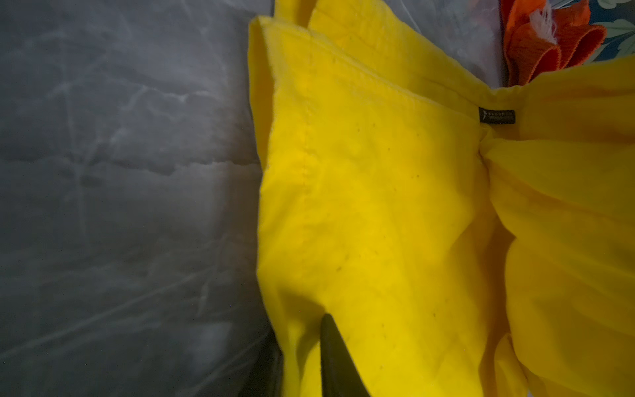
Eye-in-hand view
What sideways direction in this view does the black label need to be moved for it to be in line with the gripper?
left
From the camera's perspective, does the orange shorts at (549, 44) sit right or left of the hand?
right
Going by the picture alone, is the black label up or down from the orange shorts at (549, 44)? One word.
down
